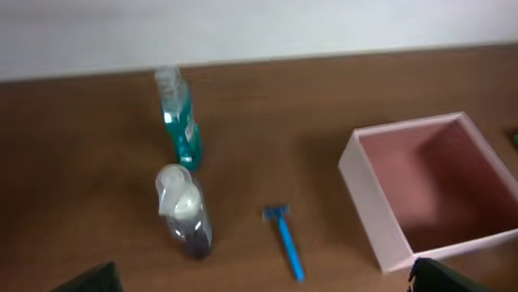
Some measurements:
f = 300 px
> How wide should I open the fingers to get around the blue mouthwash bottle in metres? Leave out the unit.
0.039
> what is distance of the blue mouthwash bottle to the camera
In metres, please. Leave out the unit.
0.412
